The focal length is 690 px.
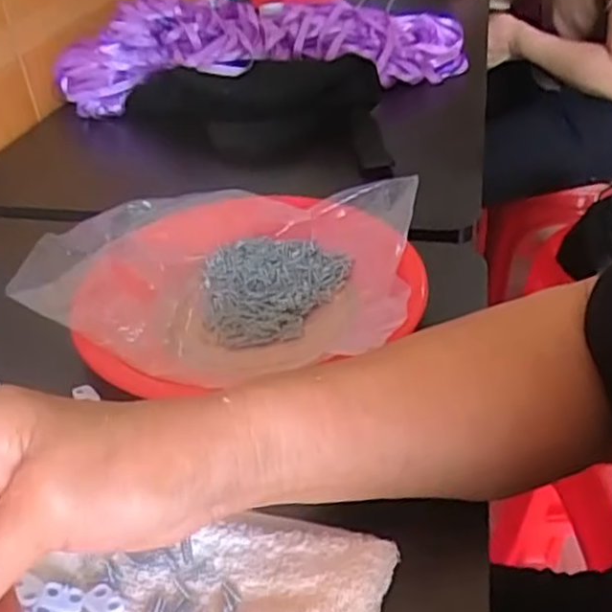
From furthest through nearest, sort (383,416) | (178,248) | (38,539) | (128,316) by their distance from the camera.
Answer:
(178,248)
(128,316)
(383,416)
(38,539)

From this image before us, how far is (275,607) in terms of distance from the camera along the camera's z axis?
0.28m

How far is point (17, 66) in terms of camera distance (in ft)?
2.39

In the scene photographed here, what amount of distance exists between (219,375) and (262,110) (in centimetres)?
36.9

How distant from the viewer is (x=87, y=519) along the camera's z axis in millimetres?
228

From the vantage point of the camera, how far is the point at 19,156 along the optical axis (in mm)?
710

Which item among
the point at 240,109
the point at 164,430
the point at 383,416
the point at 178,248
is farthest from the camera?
the point at 240,109

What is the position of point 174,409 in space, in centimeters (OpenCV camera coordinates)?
(-4.9, 3.9, 26.1)

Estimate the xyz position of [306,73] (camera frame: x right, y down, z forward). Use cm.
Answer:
(0.0, -26.1, 77.2)

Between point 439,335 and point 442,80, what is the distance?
1.954 feet

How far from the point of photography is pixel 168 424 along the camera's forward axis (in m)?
0.25

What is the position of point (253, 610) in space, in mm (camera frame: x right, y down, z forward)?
(-22, 125, 286)

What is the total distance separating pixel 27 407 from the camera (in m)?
0.23

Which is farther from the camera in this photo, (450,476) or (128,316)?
(128,316)

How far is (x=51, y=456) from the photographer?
0.734 feet

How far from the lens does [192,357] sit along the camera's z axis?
43.9 cm

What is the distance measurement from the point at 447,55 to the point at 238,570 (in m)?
0.75

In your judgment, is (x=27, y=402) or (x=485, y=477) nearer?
(x=27, y=402)

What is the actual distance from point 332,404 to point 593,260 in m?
0.75

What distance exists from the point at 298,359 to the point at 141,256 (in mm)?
141

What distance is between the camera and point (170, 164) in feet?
2.42

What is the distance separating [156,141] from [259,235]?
250 mm
